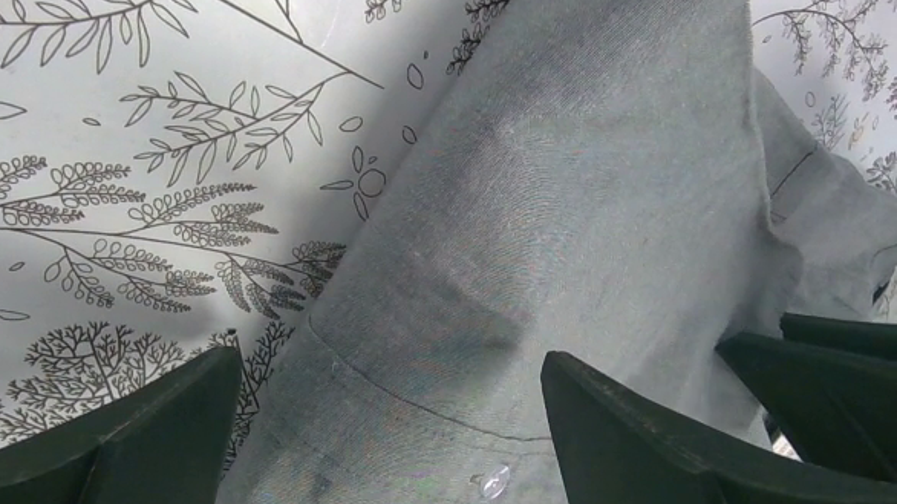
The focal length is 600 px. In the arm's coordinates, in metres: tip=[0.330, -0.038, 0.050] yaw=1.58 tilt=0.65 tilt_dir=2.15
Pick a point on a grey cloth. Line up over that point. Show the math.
Grey cloth: pixel (579, 207)
Spot straight below the gripper: (384, 358)
Gap right in the image ≈ 0.056 m
Gap up in the image ≈ 0.030 m
Image right, in the arm's axes = (cos(yaw), sin(yaw)) = (cos(1.58), sin(1.58)) = (-0.009, 1.000)
Image up, in the arm's axes = (-sin(yaw), cos(yaw)) = (-1.000, -0.009)
Move = gap right * image right + gap up * image up = 0.056 * (-0.009, 1.000) + 0.030 * (-1.000, -0.009) = (-0.031, 0.056) m
Goal = tip + move = (0.330, -0.038) + (-0.031, 0.056) = (0.299, 0.018) m
Length of the move = sqrt((-0.031)^2 + 0.056^2) = 0.064 m
Lined up before the move (within 0.02 m)? 0.064 >= 0.02, so no
